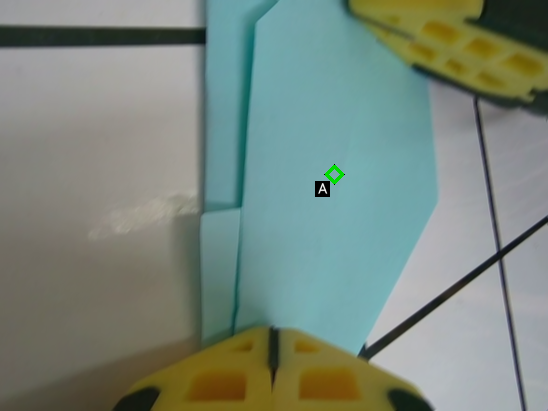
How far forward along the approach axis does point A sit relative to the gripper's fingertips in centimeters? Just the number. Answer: 3.8
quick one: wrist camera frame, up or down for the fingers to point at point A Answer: up
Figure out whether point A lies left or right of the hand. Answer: right
